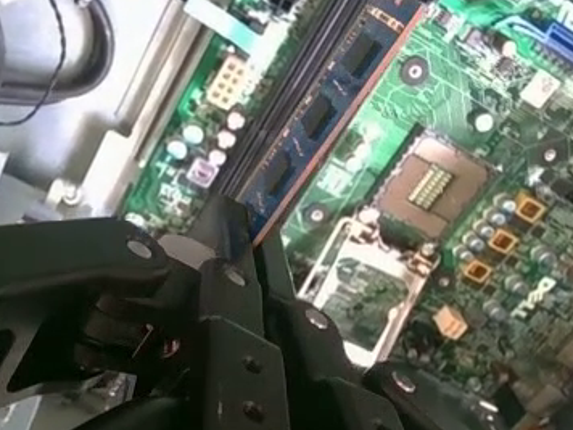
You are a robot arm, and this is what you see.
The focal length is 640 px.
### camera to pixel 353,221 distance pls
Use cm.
30.1

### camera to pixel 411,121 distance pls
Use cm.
28.6

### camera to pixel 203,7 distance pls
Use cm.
24.2

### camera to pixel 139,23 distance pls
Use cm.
26.9

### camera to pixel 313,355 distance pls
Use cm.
11.3

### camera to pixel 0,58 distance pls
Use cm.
24.0

